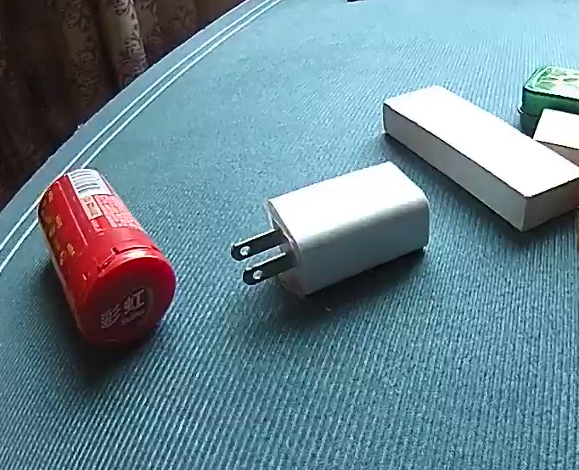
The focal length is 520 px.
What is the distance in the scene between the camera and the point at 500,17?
0.360m

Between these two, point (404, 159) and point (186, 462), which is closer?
point (186, 462)

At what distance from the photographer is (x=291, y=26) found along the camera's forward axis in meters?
0.410

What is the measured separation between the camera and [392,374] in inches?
5.24

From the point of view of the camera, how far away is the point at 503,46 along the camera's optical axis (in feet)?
1.008

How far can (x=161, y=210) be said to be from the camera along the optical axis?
223mm

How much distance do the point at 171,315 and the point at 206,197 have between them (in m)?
0.066

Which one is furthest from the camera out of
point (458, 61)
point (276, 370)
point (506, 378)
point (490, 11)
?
point (490, 11)

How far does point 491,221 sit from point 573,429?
3.30 inches

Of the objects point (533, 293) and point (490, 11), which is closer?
point (533, 293)

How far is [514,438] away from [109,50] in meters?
0.837

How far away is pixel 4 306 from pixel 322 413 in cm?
15.6

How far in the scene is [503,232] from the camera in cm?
16.6

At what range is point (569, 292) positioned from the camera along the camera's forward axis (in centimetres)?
14.1

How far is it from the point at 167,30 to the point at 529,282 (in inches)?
32.41

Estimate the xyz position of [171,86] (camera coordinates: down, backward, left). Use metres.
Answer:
(-0.104, -0.352, 0.086)

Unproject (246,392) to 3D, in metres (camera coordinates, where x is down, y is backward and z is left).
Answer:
(0.042, -0.140, 0.013)

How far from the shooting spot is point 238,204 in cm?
21.1

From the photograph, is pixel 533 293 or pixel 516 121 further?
pixel 516 121

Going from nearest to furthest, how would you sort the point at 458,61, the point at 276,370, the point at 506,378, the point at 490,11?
the point at 506,378
the point at 276,370
the point at 458,61
the point at 490,11

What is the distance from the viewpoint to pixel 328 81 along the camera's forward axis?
0.296 meters

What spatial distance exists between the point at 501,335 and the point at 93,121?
30.5 cm

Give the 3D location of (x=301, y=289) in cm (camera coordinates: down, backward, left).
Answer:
(1.6, -15.7, -0.4)
